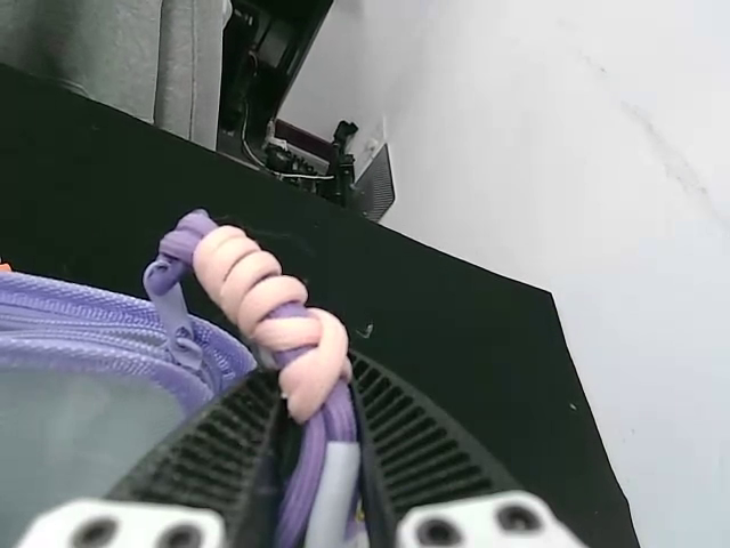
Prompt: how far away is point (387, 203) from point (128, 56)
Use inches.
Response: My estimate is 35.4 inches.

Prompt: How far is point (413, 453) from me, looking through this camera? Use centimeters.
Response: Looks like 9.3 centimeters.

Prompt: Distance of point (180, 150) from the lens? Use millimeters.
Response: That's 529 millimeters.

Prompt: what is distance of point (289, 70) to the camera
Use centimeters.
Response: Roughly 176.9 centimeters.

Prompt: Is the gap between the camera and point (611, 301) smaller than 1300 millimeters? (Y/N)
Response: Y

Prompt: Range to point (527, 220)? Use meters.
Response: 0.927 meters, roughly.

